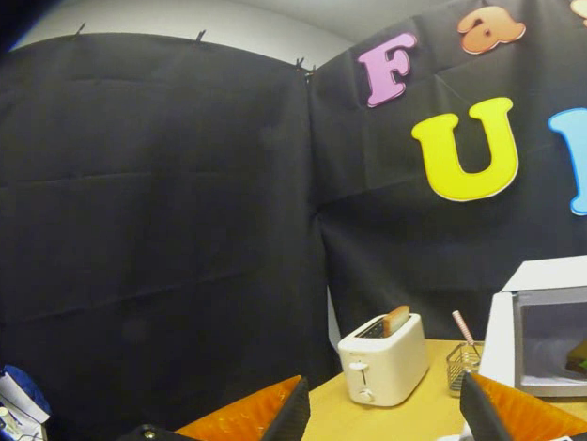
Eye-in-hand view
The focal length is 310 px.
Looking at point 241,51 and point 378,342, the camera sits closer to point 378,342.
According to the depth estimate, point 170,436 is 7 centimetres from the camera.
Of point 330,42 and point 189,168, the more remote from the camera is point 330,42.
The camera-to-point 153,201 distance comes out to 80 centimetres.
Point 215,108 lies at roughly 95 centimetres from the camera.
